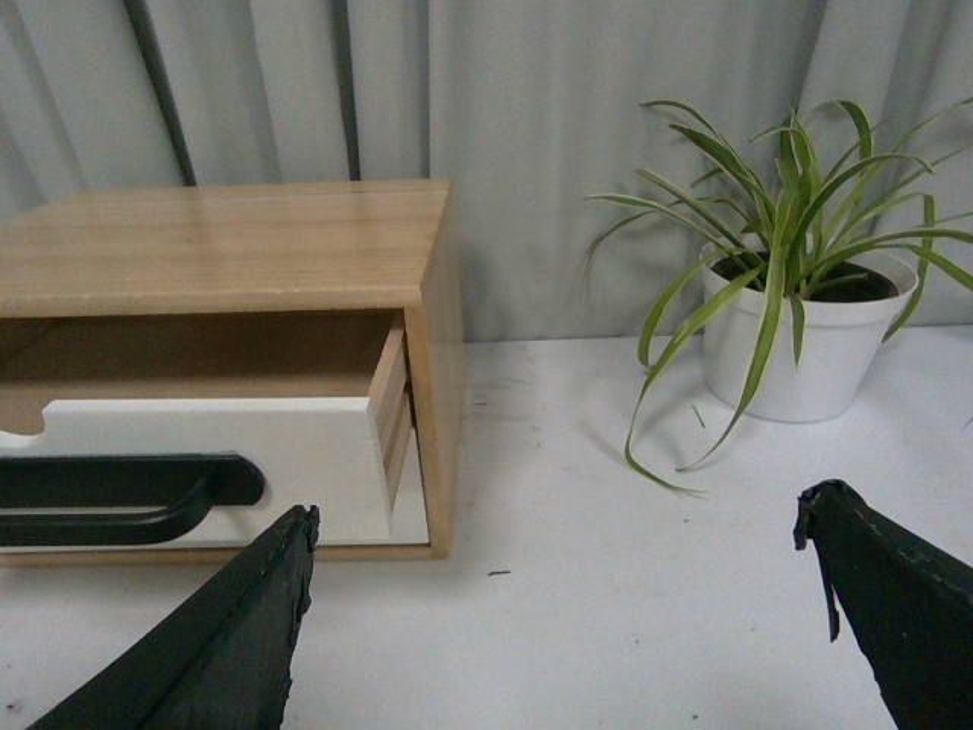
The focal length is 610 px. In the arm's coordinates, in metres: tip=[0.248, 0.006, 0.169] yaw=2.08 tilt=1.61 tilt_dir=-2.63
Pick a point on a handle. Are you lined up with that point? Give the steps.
Handle: at (85, 479)
Spot straight below the gripper: below the image
Offset right in the image ≈ -0.185 m
Offset up in the image ≈ 0.131 m
Image right, in the arm's axes = (cos(yaw), sin(yaw)) = (cos(2.08), sin(2.08)) = (-0.487, 0.873)
Image up, in the arm's axes = (-sin(yaw), cos(yaw)) = (-0.873, -0.487)
Move = offset right * image right + offset up * image up = -0.185 * (-0.487, 0.873) + 0.131 * (-0.873, -0.487) = (-0.024, -0.225) m
New position = tip + move = (0.248, 0.006) + (-0.024, -0.225) = (0.224, -0.219) m
Distance to move = sqrt((-0.024)^2 + (-0.225)^2) = 0.226 m
Lined up (within 0.02 m)? 0.226 >= 0.02, so no
